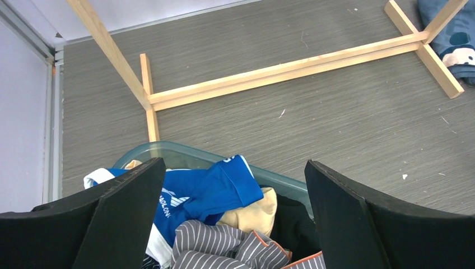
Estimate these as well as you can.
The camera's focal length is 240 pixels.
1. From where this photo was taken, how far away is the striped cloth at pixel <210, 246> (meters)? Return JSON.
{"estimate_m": 0.256}
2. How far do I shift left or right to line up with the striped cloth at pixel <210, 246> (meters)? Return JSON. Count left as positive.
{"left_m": 0.026}
